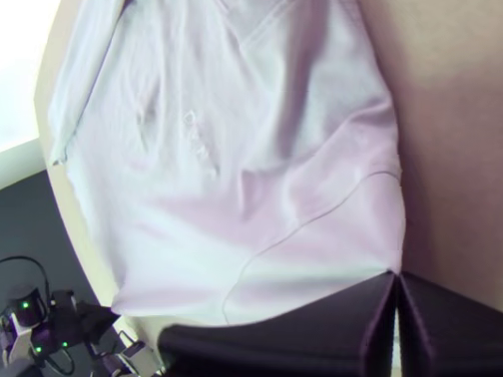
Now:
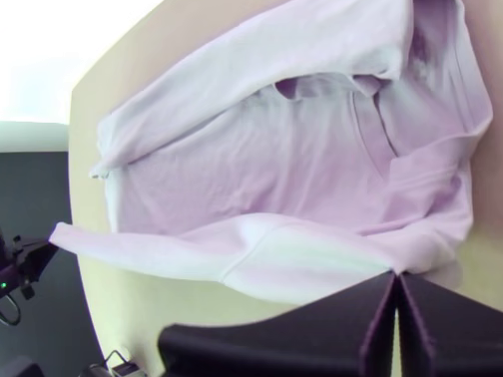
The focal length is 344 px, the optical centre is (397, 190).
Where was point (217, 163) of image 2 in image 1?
[119, 91]
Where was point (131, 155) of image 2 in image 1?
[70, 125]
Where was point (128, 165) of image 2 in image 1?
[74, 137]
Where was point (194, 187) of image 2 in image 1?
[111, 127]
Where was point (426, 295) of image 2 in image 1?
on the gripper
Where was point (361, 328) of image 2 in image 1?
on the gripper
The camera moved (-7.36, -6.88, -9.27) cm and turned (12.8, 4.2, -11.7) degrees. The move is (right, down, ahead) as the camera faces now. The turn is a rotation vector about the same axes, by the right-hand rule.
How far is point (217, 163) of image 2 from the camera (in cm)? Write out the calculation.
Match in image 1: (119, 91)
Lens distortion: too large to triangulate
Depth ≈ 34.0 cm
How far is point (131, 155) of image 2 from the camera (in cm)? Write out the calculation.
Match in image 1: (70, 125)
Lens distortion: too large to triangulate
Depth ≈ 40.0 cm
